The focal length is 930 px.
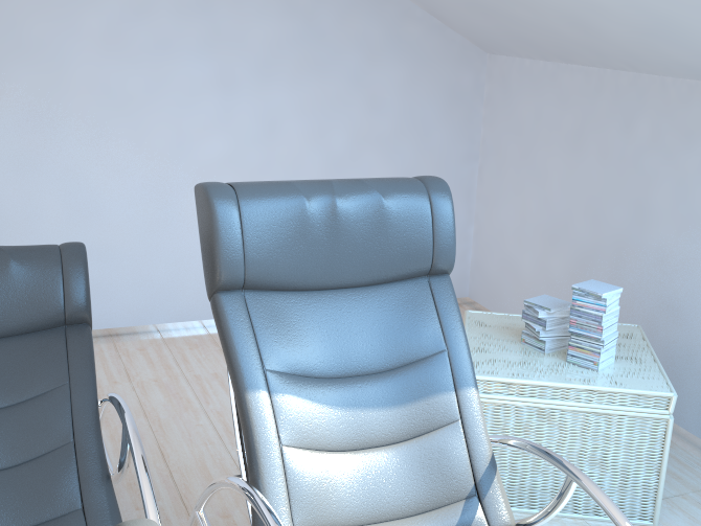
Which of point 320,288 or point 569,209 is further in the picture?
point 569,209

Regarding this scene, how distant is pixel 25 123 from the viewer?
176 inches

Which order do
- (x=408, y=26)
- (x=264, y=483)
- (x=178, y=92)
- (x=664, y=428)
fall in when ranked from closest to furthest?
(x=264, y=483) < (x=664, y=428) < (x=178, y=92) < (x=408, y=26)

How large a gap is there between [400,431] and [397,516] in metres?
0.22

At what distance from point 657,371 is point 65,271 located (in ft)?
6.83

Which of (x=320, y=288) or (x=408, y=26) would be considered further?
(x=408, y=26)

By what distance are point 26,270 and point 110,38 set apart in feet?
6.44

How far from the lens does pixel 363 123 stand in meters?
5.11

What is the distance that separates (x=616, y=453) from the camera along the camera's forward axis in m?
3.24

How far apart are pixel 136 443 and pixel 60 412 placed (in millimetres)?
454

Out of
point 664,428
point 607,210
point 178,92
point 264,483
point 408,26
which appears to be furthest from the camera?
point 408,26

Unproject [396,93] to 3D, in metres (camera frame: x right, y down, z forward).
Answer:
(0.25, -0.94, 5.14)

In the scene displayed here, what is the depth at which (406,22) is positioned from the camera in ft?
16.6

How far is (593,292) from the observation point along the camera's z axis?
3262 mm

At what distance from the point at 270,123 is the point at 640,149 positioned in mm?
1909

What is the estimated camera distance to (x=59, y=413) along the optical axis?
105 inches

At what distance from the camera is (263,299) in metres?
2.52

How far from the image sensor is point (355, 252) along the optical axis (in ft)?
8.57

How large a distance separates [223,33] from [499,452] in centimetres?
259

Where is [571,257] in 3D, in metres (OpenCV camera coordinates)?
(1.11, -0.03, 4.65)

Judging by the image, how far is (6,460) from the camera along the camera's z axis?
2570 mm

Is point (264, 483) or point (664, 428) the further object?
point (664, 428)

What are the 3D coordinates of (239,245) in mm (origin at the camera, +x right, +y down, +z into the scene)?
(-294, -47, 2457)
